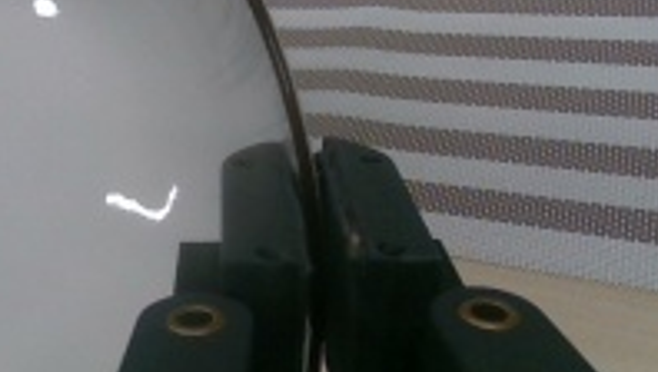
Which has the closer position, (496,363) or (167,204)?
(496,363)

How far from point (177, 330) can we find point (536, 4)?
252mm

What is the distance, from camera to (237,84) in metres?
0.125

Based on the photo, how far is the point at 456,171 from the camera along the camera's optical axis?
0.834ft

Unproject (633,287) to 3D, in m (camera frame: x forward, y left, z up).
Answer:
(0.221, -0.086, -0.029)

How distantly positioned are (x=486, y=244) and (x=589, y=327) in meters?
0.038

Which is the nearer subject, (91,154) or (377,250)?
(377,250)

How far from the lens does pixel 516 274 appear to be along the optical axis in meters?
0.231

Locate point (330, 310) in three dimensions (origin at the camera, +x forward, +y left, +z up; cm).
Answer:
(8.8, 0.0, -1.5)

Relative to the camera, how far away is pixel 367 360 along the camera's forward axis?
0.078 metres

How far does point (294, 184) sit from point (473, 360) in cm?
3.9

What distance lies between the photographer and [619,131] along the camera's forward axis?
24.9cm

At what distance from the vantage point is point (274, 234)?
3.23 inches

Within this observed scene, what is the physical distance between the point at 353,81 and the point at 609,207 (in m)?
0.103

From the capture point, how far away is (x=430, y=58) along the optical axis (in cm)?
28.4

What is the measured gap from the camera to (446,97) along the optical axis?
10.71 inches

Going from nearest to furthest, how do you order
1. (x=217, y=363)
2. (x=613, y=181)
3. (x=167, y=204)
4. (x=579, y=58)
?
(x=217, y=363) → (x=167, y=204) → (x=613, y=181) → (x=579, y=58)

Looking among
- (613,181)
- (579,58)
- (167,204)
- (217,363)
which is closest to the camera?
(217,363)

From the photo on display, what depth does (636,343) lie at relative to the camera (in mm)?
213

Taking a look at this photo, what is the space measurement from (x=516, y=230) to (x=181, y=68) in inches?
5.57

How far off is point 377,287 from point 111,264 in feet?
0.306

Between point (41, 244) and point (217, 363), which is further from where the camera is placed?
point (41, 244)

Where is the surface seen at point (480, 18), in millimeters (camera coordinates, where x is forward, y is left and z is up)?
(289, -58, 66)
